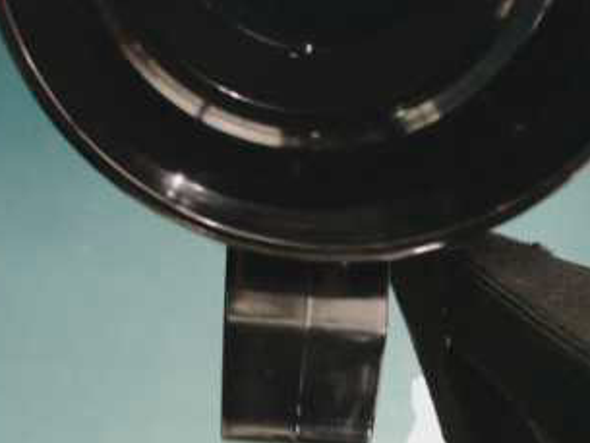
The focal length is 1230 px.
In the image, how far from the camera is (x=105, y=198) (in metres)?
0.190

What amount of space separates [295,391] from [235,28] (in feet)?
0.205

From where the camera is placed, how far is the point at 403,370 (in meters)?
0.197

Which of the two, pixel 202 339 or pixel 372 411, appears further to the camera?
pixel 202 339

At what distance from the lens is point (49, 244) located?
19.2cm

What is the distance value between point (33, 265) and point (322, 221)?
0.074 m

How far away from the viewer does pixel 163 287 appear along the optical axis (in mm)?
194

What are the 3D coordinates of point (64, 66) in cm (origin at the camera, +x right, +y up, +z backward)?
(-2.5, 1.7, -13.2)

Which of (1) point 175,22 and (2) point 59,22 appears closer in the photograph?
(2) point 59,22

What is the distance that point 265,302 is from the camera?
0.421 feet

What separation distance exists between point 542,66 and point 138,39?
5.2cm

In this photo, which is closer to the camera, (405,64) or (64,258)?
(405,64)

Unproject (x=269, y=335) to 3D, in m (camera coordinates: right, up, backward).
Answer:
(-0.003, -0.012, -0.127)

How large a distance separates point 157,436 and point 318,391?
76 millimetres

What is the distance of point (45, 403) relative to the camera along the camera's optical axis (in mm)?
197

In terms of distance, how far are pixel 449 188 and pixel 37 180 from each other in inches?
3.08

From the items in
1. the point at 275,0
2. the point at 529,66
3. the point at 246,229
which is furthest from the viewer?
the point at 275,0

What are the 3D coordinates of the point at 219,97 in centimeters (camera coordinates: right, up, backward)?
(-1.0, 1.6, -16.3)

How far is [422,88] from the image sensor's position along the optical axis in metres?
0.164

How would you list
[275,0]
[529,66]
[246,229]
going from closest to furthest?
[246,229], [529,66], [275,0]

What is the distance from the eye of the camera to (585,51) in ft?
0.458

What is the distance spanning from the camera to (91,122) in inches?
4.99

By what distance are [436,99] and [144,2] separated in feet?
0.134
